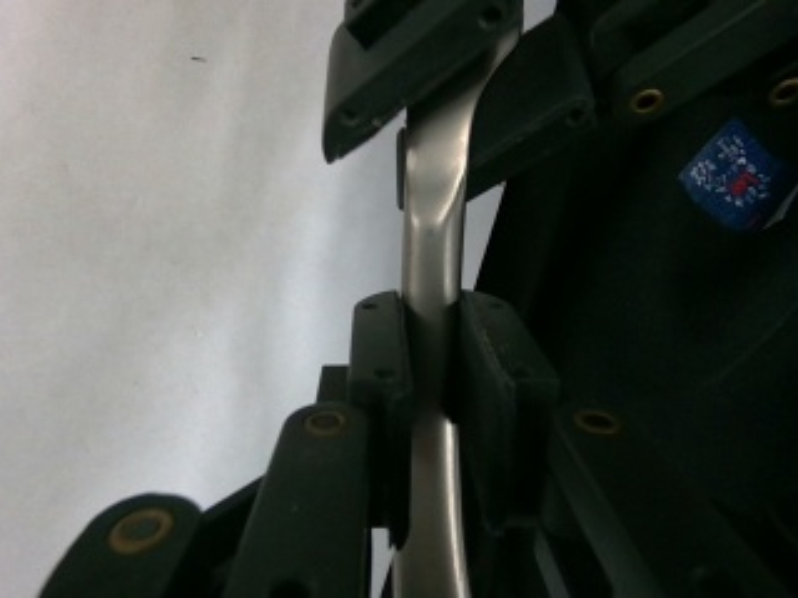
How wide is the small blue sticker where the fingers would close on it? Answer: 3.8 cm.
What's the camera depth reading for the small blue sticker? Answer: 20.7 cm.
